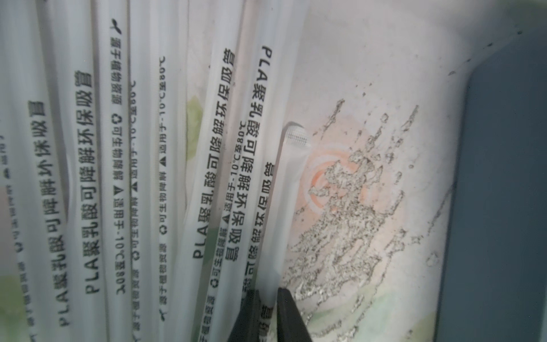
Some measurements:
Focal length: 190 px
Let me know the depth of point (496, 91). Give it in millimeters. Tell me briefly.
97 mm from the camera.
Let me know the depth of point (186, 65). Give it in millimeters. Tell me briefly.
91 mm from the camera.
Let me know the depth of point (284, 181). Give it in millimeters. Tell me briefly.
97 mm from the camera.
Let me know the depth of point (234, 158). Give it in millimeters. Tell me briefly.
91 mm from the camera.
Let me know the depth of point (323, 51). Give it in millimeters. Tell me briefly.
100 mm from the camera.
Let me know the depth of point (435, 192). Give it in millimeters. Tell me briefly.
111 mm from the camera.
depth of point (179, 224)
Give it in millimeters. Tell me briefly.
About 91 mm.
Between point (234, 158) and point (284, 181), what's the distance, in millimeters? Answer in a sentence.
That's roughly 27 mm.
